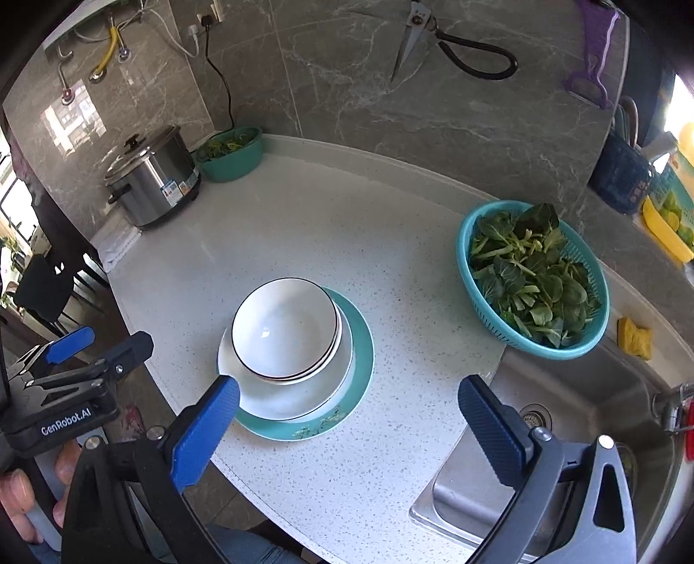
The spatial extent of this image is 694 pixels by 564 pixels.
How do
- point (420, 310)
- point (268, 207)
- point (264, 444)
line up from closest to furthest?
point (264, 444)
point (420, 310)
point (268, 207)

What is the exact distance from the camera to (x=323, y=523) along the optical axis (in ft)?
0.761

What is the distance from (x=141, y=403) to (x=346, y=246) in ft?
4.699

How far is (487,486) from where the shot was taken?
0.787 ft

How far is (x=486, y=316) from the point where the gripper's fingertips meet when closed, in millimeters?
201

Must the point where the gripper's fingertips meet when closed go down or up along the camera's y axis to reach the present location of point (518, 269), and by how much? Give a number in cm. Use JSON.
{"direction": "up", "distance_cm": 7.3}

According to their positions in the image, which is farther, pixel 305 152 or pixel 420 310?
pixel 305 152

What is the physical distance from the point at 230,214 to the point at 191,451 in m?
0.556

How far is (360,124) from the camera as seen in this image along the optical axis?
0.461m

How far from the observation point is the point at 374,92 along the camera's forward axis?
38.7 centimetres

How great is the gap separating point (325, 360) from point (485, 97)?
16.90 inches

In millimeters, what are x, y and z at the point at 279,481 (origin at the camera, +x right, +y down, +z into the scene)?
(-85, 226, 264)

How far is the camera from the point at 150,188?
0.455 m

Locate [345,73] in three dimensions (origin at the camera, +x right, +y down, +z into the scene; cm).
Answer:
(-0.8, -42.6, 37.8)

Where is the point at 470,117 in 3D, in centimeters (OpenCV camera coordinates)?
(19.4, -28.7, 32.4)

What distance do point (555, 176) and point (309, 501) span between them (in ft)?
1.864

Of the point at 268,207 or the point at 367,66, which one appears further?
the point at 268,207

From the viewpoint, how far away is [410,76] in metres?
0.328

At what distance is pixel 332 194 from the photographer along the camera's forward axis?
0.523m

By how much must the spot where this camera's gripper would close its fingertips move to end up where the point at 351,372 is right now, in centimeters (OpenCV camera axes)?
(0.1, 4.7, 15.9)

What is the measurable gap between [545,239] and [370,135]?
1.246ft

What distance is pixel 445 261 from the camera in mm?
409

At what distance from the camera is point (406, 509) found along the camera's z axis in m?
0.235

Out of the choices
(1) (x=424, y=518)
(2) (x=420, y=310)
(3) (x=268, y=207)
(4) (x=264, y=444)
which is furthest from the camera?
(3) (x=268, y=207)

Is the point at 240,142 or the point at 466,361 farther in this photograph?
the point at 240,142

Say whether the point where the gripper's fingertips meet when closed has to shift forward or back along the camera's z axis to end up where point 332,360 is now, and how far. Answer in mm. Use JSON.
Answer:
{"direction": "forward", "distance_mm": 141}

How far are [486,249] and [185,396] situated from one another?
49.2cm
